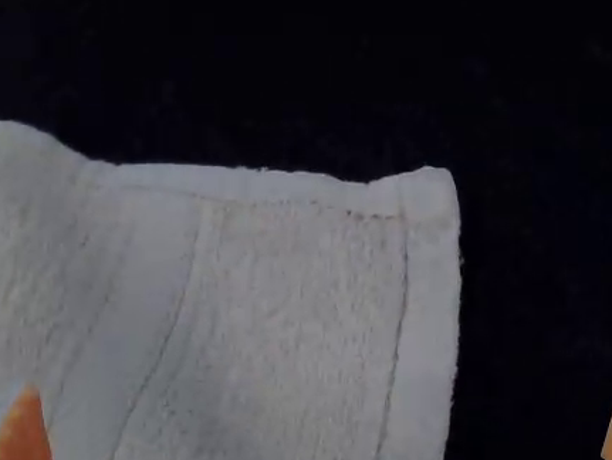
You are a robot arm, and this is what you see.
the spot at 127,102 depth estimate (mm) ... 225
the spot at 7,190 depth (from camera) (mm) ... 196
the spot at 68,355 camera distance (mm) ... 175
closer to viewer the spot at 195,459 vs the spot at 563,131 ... spot at 195,459
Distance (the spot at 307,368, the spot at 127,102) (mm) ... 101
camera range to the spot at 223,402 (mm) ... 168
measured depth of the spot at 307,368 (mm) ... 172
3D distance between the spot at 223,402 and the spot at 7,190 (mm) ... 83
